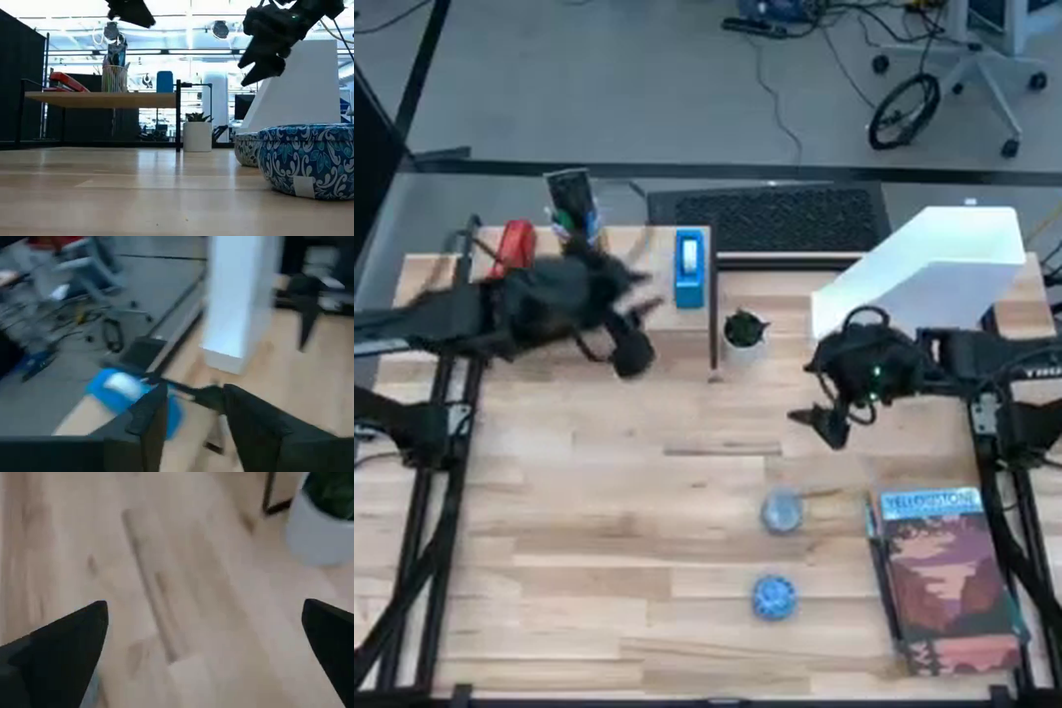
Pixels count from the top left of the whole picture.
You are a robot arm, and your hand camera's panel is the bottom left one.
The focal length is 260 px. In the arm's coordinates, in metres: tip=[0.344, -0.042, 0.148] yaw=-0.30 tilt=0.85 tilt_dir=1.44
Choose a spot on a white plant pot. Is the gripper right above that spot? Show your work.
White plant pot: at (337, 514)
Where the gripper would land: (222, 659)
Offset right in the picture: about 0.098 m
Offset up in the picture: about 0.094 m
Picture right, in the arm's axes = (cos(yaw), sin(yaw)) = (cos(-0.30), sin(-0.30)) = (0.955, -0.296)
Picture up, in the arm's axes = (-sin(yaw), cos(yaw)) = (0.296, 0.955)
Move = offset right * picture right + offset up * picture up = 0.098 * (0.955, -0.296) + 0.094 * (0.296, 0.955) = (0.121, 0.061) m
Target = tip + move = (0.344, -0.042) + (0.121, 0.061) = (0.465, 0.019) m
Length of the move = sqrt(0.121^2 + 0.061^2) = 0.136 m
Lined up (within 0.02 m)? 0.136 >= 0.02, so no
